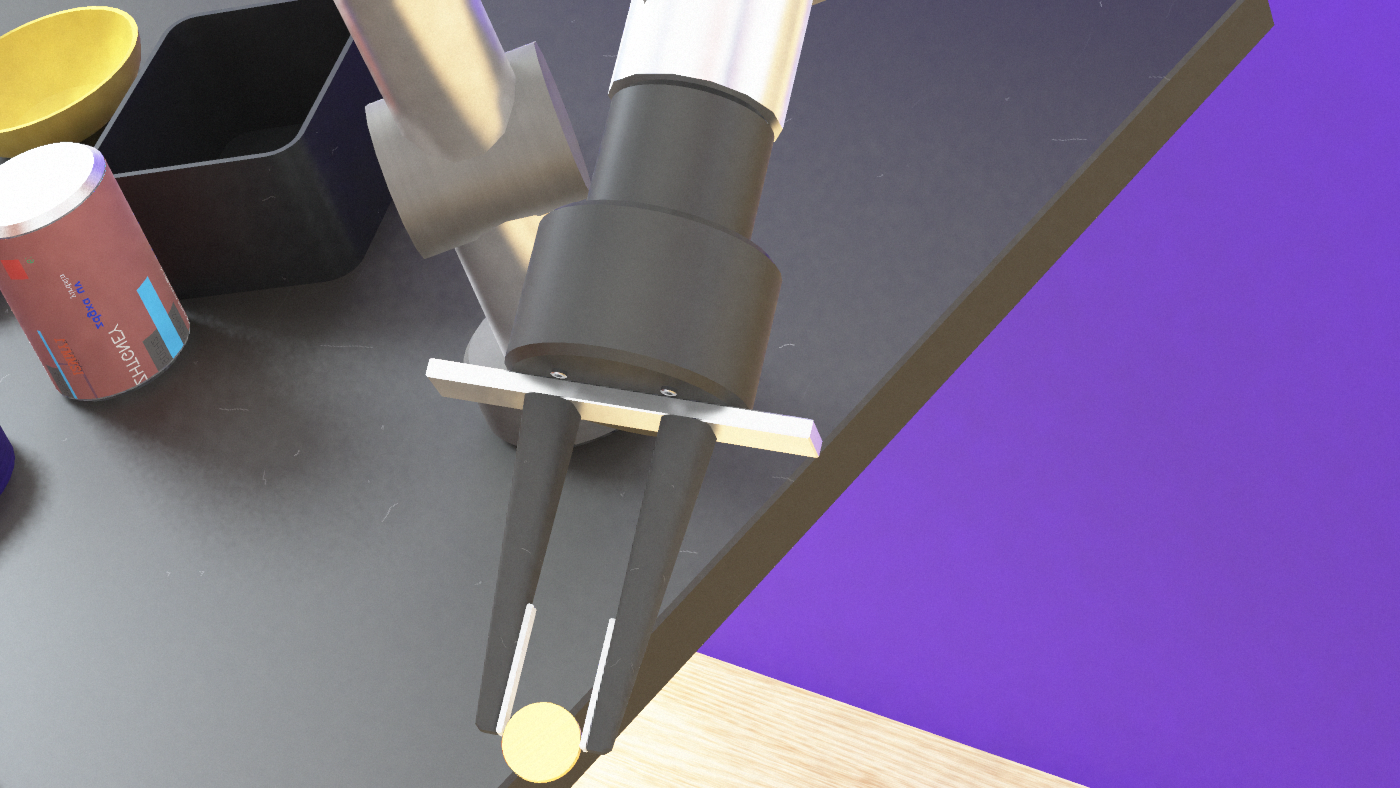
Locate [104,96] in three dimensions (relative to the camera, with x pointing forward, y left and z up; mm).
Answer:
(1808, 326, 163)

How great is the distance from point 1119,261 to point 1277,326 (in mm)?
112

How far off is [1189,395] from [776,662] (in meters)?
0.673

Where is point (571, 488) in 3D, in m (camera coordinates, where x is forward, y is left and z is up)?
(1.449, 0.056, -0.041)

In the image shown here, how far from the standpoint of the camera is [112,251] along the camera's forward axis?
1.587 meters

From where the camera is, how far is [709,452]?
3.225ft

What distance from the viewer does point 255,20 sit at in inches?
68.26

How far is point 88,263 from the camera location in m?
1.579

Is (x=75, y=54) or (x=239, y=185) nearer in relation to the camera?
(x=239, y=185)

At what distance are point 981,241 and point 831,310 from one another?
75mm

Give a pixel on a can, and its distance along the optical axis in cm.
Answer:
(84, 275), 158.1 cm

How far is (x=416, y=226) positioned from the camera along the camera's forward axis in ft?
4.603

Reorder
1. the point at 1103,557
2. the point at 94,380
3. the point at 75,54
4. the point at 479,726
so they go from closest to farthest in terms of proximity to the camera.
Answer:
the point at 479,726 → the point at 94,380 → the point at 75,54 → the point at 1103,557

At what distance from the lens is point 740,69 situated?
0.996 metres

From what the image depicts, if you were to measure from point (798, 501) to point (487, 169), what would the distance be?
0.193 m

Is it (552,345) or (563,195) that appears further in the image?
(563,195)

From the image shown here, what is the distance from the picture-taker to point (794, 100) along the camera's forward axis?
5.372ft

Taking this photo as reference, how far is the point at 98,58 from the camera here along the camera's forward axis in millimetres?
1887

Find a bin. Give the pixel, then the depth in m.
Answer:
[244, 110], 1.776 m
